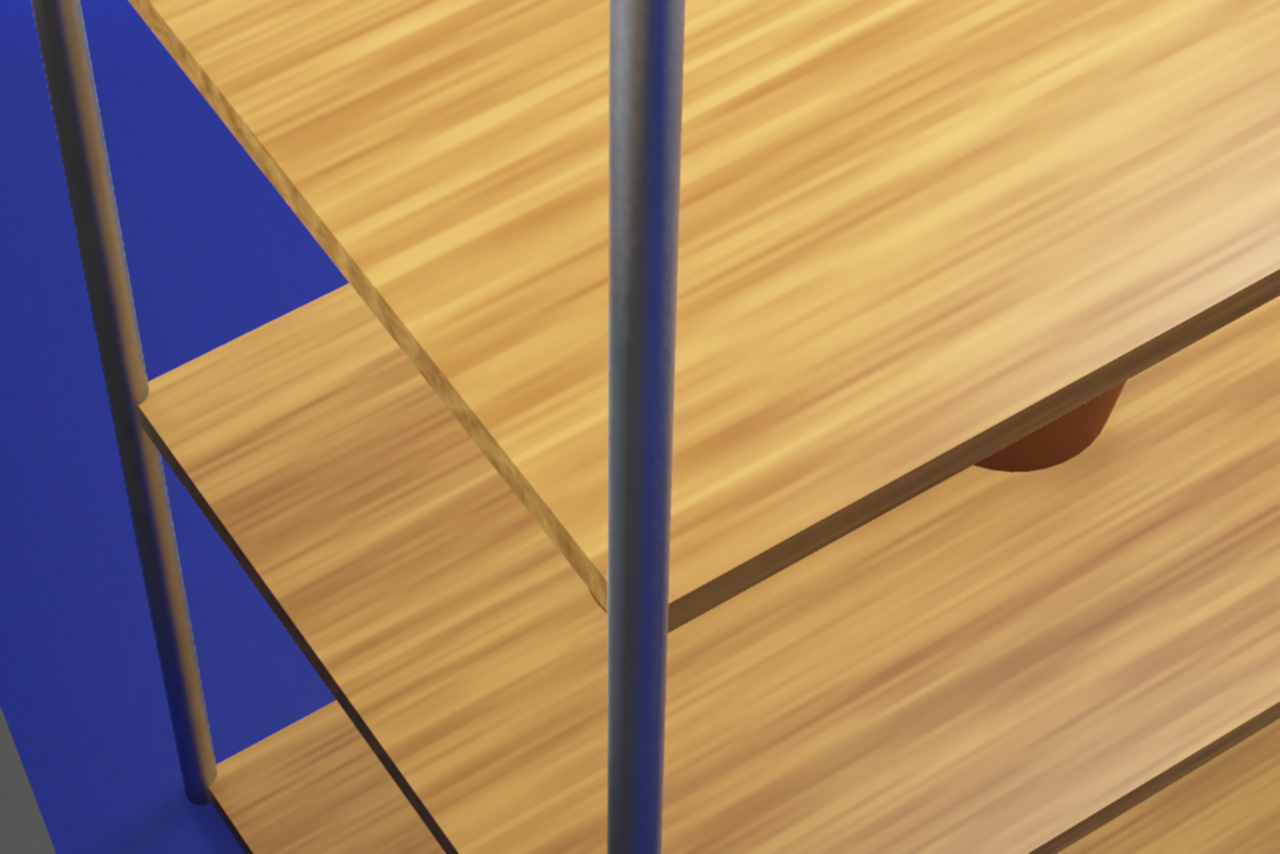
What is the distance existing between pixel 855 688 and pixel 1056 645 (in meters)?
0.057

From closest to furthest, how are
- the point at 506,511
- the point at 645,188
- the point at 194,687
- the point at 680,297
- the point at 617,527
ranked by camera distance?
the point at 645,188
the point at 617,527
the point at 680,297
the point at 506,511
the point at 194,687

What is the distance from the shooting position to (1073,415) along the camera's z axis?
36.13 inches

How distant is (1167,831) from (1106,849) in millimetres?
22

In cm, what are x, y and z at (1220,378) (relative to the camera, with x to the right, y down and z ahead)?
(16.6, -1.4, 96.2)

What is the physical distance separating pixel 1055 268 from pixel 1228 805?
452 mm

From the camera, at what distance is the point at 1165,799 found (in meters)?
1.122

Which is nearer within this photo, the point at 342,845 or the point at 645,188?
the point at 645,188

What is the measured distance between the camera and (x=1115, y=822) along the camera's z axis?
43.97 inches

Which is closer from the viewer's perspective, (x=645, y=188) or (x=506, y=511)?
(x=645, y=188)

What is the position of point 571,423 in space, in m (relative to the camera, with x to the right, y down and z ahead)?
(-0.014, -0.001, 0.687)

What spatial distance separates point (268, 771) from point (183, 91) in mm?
322

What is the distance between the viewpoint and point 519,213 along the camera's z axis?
721 mm

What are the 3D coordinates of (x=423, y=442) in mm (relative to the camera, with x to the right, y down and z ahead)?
(-61, 4, 946)

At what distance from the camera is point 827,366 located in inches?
27.43

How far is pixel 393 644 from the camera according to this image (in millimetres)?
906

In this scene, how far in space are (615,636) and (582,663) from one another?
248 mm

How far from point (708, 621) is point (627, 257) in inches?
14.16

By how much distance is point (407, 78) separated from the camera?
74.4 centimetres

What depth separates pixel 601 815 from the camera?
87.4 cm

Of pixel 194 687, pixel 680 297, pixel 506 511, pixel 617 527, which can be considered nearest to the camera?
pixel 617 527

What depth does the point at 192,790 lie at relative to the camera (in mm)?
1123
